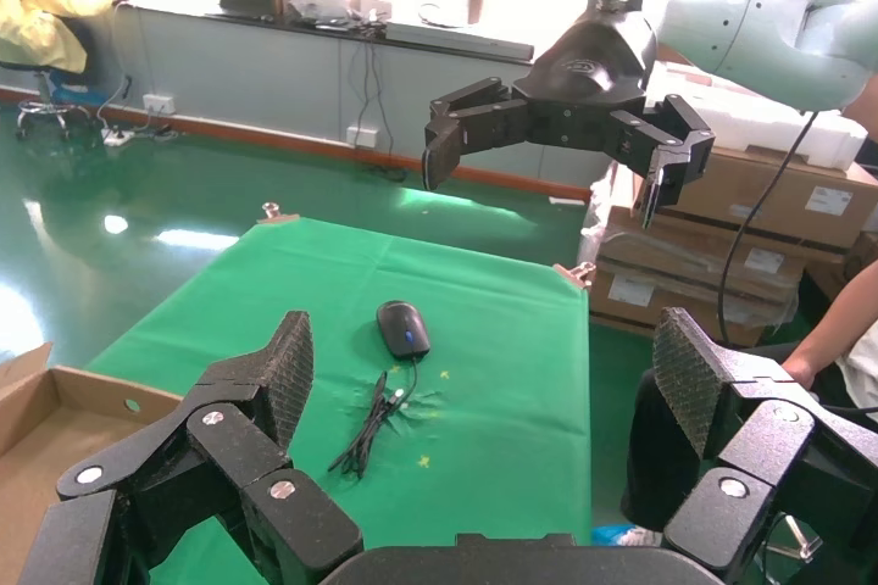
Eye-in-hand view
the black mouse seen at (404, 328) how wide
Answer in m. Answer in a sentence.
From the image, the width of the black mouse seen at (404, 328) is estimated at 0.055 m.
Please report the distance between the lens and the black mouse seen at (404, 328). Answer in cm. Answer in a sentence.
From the viewpoint of this photo, the black mouse seen at (404, 328) is 68.9 cm away.
